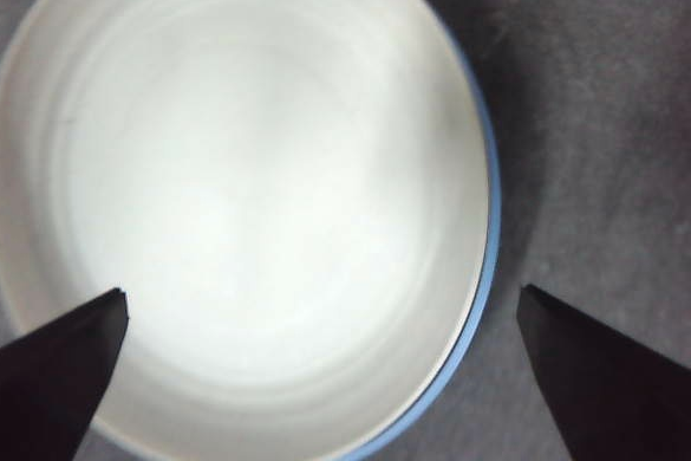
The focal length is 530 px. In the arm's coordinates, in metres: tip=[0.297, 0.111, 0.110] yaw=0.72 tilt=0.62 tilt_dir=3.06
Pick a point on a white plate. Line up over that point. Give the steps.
White plate: at (233, 135)
Going straight down, the gripper lands at: (418, 270)
Offset right in the image ≈ -0.077 m
Offset up in the image ≈ 0.052 m
Image right, in the arm's axes = (cos(yaw), sin(yaw)) = (cos(0.72), sin(0.72)) = (0.752, 0.659)
Image up, in the arm's axes = (-sin(yaw), cos(yaw)) = (-0.659, 0.752)
Move = offset right × image right + offset up × image up = -0.077 × (0.752, 0.659) + 0.052 × (-0.659, 0.752) = (-0.092, -0.012) m
Target = tip + move = (0.297, 0.111) + (-0.092, -0.012) = (0.205, 0.099) m
Length of the move = √((-0.092)² + (-0.012)²) = 0.093 m
Already lined up (within 0.02 m)? 0.093 ≥ 0.02, so no
